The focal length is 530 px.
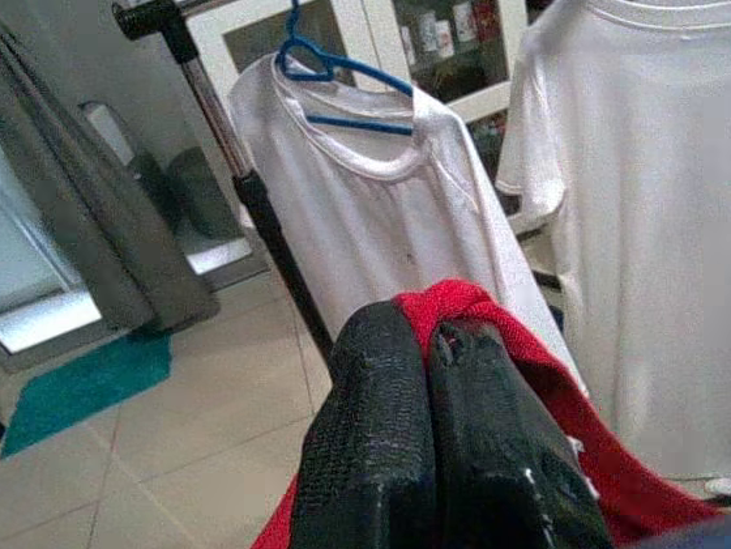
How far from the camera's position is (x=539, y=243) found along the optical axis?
795 millimetres

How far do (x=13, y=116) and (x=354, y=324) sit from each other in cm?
146.6

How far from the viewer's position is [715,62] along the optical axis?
50.2 cm

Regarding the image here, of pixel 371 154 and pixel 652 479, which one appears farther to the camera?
pixel 371 154

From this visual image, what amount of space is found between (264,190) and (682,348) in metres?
0.589

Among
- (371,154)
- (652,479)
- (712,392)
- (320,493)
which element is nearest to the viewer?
(320,493)

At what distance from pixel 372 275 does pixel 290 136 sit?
172 millimetres

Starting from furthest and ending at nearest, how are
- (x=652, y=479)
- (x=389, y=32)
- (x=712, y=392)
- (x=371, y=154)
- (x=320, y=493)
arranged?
(x=389, y=32) > (x=712, y=392) > (x=371, y=154) > (x=652, y=479) > (x=320, y=493)

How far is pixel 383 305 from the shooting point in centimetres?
8.8

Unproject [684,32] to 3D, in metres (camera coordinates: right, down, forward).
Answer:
(0.304, -0.231, 0.501)

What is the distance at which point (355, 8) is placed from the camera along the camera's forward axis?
111.2 centimetres

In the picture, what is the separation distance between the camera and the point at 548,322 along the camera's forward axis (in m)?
0.479

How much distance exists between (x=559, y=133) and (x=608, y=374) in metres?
0.388

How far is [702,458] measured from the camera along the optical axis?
80.6 centimetres

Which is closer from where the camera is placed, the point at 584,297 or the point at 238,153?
the point at 238,153

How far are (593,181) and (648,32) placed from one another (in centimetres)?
17.7

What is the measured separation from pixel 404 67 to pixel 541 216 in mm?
657

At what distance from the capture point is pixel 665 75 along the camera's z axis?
20.97 inches

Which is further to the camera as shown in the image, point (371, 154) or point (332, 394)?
point (371, 154)

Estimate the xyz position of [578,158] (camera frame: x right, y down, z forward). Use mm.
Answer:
(260, -141, 642)

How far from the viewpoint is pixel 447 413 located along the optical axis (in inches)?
2.59

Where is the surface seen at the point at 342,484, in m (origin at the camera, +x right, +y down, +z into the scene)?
(-0.003, 0.023, 0.058)

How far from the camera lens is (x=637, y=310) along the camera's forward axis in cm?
70.3
